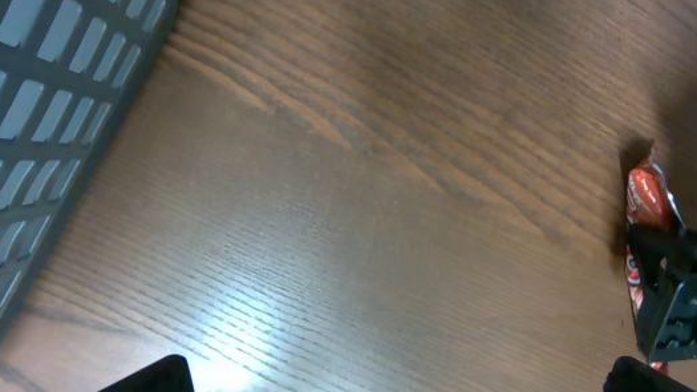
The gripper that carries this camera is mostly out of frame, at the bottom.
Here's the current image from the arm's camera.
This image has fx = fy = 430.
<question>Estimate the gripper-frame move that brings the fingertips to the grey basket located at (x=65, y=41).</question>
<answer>140 mm left, then 63 mm up, then 126 mm forward</answer>
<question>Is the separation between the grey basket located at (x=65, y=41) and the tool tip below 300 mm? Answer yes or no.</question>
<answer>yes</answer>
